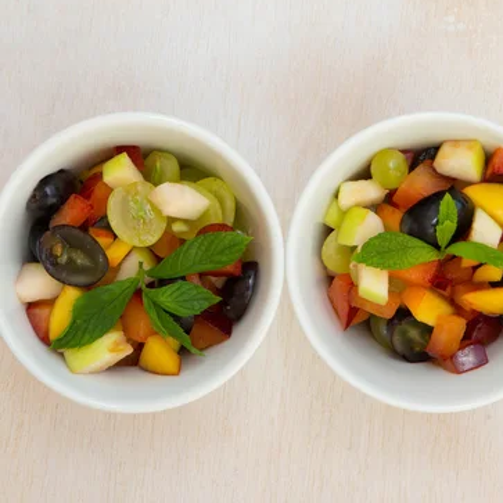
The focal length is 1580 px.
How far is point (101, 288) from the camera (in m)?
0.576
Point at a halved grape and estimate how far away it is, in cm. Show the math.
Pixel: (136, 215)
Endpoints: (121, 187), (150, 245)
Size in the image = √((150 - 121)² + (245 - 187)²) = 65 px
True size ≈ 2.4 cm
Depth = focal length · true size / size in the image = 1580 · 2.4 / 65 = 58.3 cm
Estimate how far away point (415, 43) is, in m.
0.679
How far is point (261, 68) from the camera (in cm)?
67.4
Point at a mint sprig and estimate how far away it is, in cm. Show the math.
Pixel: (155, 299)
Endpoints: (51, 345), (251, 239)
Size in the image = √((251 - 51)² + (345 - 239)²) = 226 px
True size ≈ 8.3 cm
Depth = focal length · true size / size in the image = 1580 · 8.3 / 226 = 58.0 cm
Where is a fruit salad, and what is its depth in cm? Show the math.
Pixel: (135, 262)
Endpoints: (18, 276), (245, 248)
Size in the image = √((245 - 18)² + (276 - 248)²) = 229 px
True size ≈ 8.6 cm
Depth = focal length · true size / size in the image = 1580 · 8.6 / 229 = 59.3 cm
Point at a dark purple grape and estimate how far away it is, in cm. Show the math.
Pixel: (430, 214)
Endpoints: (401, 227), (473, 207)
Size in the image = √((473 - 401)² + (227 - 207)²) = 75 px
True size ≈ 2.8 cm
Depth = focal length · true size / size in the image = 1580 · 2.8 / 75 = 59.0 cm
